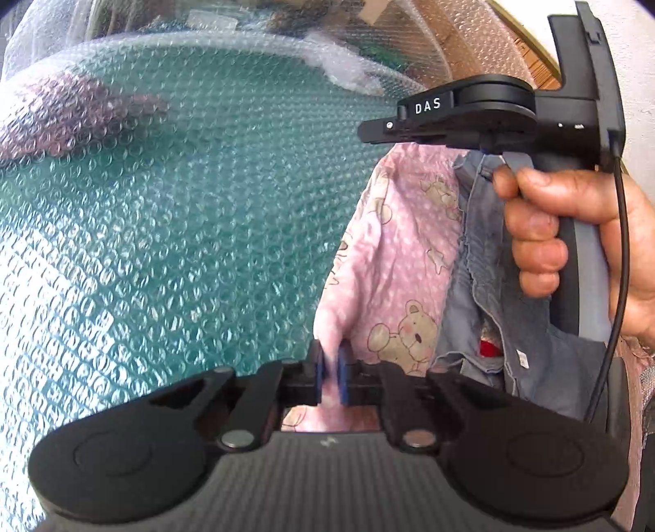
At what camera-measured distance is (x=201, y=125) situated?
0.21 meters

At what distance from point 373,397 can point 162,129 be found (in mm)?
226

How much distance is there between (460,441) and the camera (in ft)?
0.19

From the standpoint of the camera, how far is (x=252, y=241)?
0.19 meters

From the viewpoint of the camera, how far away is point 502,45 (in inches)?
11.02

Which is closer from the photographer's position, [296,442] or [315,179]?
[296,442]

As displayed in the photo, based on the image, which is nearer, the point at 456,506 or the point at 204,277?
the point at 456,506

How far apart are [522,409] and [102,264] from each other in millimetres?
199

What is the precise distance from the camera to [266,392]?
80 mm

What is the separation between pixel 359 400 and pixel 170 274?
126 mm

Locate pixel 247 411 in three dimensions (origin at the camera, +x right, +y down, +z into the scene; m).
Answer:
(-0.021, 0.032, 0.070)

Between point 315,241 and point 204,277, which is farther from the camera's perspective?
point 315,241

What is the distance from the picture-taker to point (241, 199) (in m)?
0.20

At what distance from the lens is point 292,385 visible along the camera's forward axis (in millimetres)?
96

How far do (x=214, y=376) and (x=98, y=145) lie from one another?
190 millimetres

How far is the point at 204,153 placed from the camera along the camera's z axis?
0.659 ft

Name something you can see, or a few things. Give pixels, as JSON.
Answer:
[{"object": "grey-blue denim garment", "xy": [475, 262]}]

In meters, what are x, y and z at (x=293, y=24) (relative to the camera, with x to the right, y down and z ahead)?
(-0.046, -0.317, 0.280)
